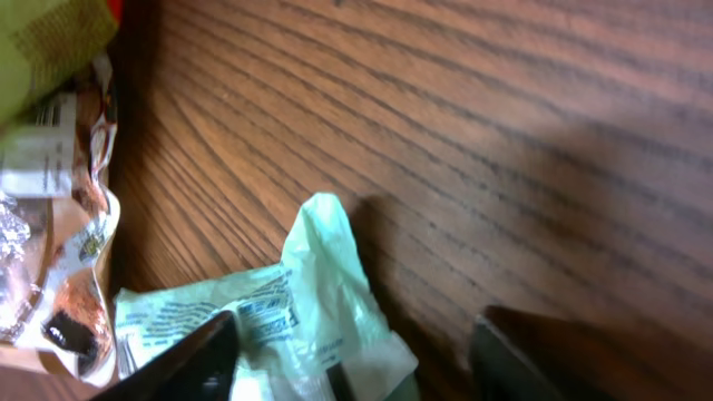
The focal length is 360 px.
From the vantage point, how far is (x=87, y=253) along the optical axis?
15.8 cm

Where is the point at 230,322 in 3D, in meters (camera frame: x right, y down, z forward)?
(-0.030, 0.031, 0.089)

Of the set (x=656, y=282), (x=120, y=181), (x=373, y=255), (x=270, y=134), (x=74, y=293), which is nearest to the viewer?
(x=656, y=282)

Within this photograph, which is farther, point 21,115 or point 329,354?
point 21,115

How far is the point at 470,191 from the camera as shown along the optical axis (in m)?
0.099

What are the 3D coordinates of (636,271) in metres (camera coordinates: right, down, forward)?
(0.065, 0.016, 0.081)

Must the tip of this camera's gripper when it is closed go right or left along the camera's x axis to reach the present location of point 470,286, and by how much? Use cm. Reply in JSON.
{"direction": "right", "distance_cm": 3.2}

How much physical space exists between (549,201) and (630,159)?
0.019m

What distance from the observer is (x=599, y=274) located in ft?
0.278

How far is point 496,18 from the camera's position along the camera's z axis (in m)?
0.097

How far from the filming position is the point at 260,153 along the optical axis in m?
0.136

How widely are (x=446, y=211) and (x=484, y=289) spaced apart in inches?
0.92

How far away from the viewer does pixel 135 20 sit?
0.176 meters

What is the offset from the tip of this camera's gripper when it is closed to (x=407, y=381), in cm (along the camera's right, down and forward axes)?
(1.5, 1.5, 0.3)

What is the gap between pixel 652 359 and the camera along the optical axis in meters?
0.080

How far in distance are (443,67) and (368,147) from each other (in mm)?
32

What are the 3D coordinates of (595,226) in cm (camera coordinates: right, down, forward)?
(5.8, 0.7, 8.5)

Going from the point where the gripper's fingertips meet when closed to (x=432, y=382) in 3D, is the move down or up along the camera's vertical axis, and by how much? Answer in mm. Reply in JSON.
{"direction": "down", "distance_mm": 18}

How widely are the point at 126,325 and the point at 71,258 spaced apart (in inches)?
2.31

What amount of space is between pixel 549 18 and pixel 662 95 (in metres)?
0.032

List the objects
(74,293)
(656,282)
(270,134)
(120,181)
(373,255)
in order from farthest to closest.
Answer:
1. (120,181)
2. (74,293)
3. (270,134)
4. (373,255)
5. (656,282)

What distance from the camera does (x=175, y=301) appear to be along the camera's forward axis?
121 millimetres

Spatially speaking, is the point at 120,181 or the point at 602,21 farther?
the point at 120,181

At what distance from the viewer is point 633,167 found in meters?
0.082

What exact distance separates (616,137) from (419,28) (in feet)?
0.198

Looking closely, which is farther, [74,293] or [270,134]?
[74,293]

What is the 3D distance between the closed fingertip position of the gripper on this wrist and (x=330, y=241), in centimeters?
2.5
